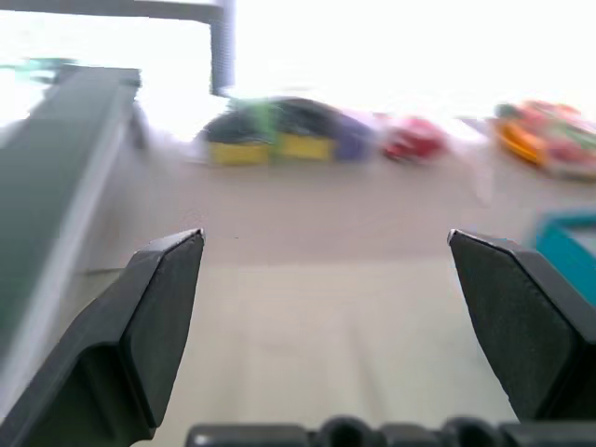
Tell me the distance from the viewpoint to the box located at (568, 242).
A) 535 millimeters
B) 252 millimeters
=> B
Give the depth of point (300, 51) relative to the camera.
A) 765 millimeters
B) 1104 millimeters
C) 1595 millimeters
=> A
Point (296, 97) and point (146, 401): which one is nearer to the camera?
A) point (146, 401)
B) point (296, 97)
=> A
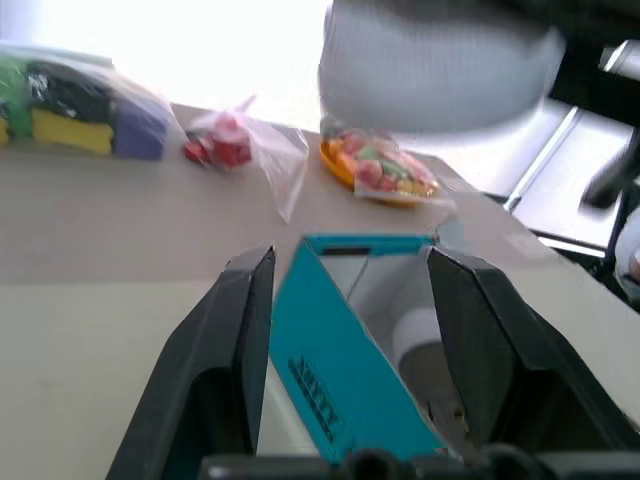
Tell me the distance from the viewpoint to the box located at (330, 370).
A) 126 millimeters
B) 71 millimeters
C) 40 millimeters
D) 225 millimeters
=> D
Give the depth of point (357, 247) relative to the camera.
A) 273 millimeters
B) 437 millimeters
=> A
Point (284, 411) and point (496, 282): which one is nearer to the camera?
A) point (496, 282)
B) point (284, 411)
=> A
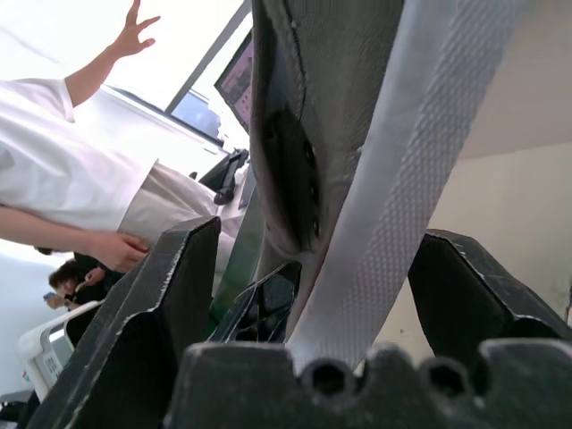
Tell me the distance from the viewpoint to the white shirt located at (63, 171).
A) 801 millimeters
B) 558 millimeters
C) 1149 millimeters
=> A
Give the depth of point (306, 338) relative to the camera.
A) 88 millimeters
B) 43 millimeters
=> A
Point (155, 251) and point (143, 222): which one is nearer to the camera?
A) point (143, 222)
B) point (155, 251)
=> B
